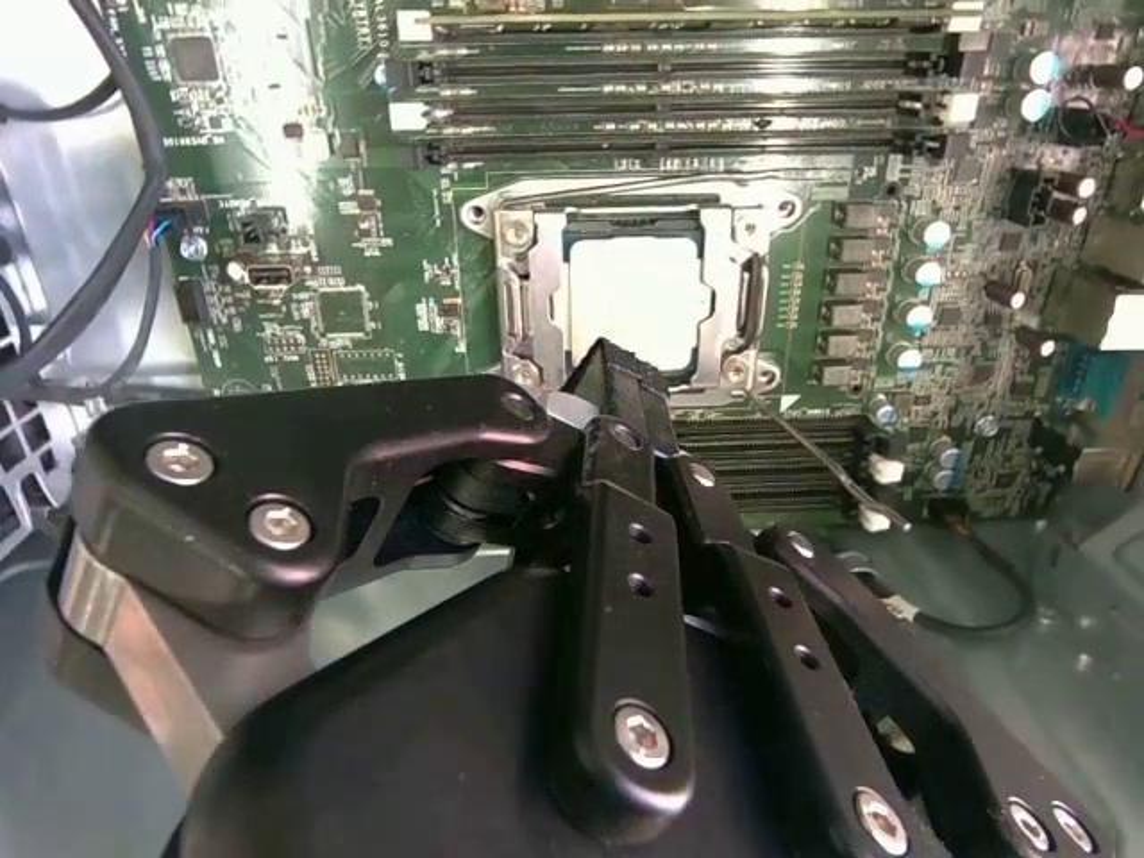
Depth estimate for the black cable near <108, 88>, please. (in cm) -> It's 20.1 centimeters away.
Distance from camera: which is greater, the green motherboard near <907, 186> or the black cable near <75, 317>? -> It's the green motherboard.
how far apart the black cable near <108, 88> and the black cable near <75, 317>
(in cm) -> Estimated: 7.6 centimeters.
